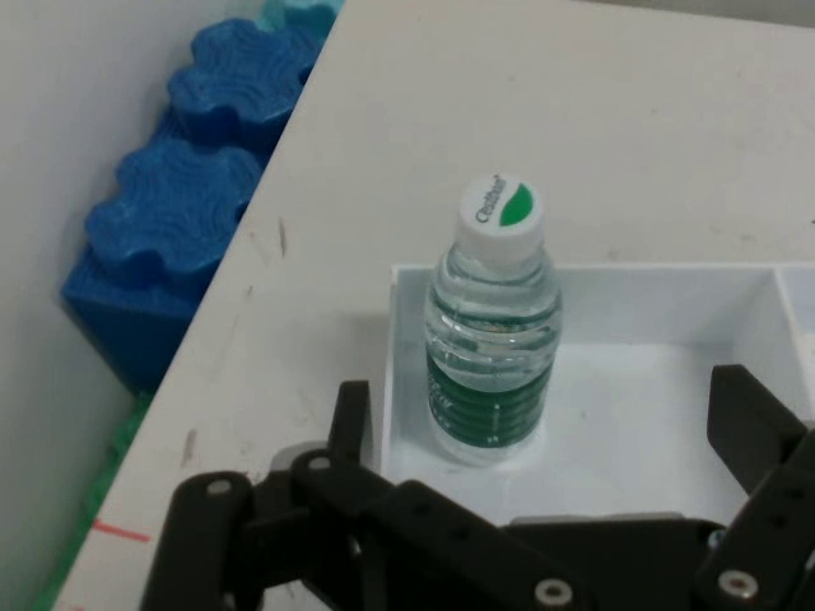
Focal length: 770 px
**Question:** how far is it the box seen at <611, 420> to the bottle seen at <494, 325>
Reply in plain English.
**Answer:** Looks like 15.7 cm.

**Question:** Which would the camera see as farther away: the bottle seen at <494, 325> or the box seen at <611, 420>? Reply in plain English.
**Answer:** Farther: the box

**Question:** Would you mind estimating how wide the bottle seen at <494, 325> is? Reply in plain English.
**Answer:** Around 5.6 cm, I'd say.

